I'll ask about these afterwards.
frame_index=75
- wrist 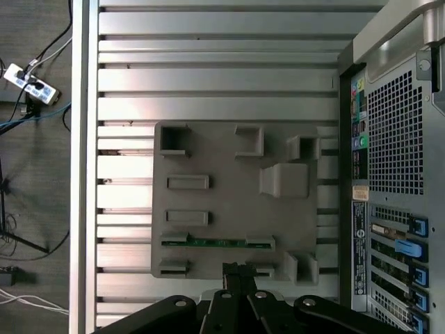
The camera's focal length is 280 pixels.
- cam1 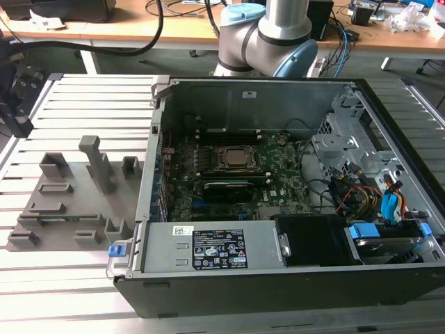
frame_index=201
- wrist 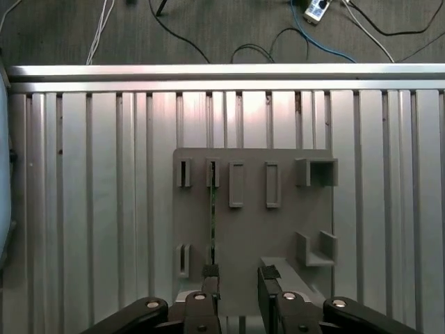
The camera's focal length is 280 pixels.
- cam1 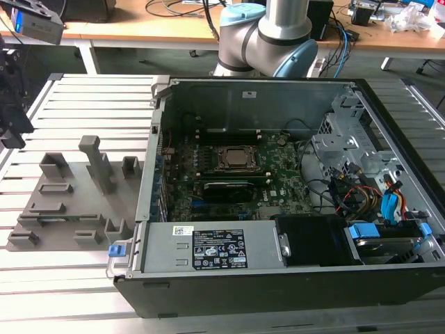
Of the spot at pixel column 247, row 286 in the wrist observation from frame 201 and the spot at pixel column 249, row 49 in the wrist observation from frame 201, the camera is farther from the spot at pixel column 249, row 49 in the wrist observation from frame 201.
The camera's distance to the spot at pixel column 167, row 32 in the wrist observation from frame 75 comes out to 37.6 cm.
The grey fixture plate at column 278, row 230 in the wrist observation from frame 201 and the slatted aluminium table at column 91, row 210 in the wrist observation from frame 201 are 24.8 cm apart.
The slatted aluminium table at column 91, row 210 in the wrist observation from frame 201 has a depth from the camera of 36.4 cm.
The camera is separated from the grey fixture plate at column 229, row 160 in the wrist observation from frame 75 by 36.4 cm.
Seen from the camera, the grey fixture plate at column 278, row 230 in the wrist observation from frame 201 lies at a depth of 35.7 cm.
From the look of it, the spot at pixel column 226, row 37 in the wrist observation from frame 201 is 121.1 cm from the camera.
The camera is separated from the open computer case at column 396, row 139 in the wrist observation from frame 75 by 26.2 cm.
